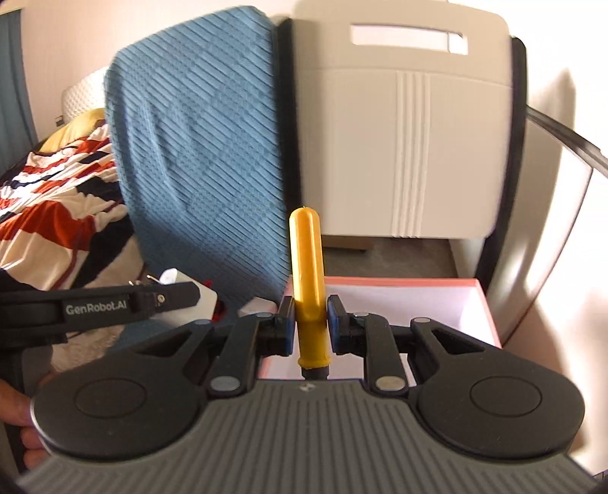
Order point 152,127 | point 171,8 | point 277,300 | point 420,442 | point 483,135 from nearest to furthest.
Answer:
1. point 420,442
2. point 483,135
3. point 152,127
4. point 277,300
5. point 171,8

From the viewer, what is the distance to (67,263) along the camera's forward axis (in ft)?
1.283

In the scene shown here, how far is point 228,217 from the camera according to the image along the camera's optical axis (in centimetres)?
45.7

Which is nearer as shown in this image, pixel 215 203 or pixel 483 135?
pixel 483 135

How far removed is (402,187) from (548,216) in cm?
28.9

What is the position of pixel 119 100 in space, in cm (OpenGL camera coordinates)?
(-34.4, 24.1, -38.9)

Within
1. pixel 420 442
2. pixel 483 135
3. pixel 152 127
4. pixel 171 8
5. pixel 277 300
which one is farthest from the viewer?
pixel 171 8

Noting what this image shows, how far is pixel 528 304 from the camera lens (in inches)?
15.99

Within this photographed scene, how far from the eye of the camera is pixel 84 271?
42.3 centimetres

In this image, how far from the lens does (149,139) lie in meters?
0.417

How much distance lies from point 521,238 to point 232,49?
61.4 centimetres

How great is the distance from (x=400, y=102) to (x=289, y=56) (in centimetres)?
15.1

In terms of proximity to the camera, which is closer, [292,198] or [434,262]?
[292,198]

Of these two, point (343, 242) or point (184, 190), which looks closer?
point (184, 190)

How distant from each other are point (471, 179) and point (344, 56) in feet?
0.785

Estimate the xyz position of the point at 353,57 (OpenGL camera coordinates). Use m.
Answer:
(0.057, 0.219, -0.300)

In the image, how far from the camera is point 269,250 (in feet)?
1.522

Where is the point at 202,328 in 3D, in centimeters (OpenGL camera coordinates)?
(-3.4, -3.1, -8.3)

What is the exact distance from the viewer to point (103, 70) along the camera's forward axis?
125.4cm

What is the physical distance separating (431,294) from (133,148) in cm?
58.1

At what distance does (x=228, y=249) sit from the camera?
0.494m

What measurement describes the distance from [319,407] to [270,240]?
40.6 cm

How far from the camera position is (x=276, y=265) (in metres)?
0.473
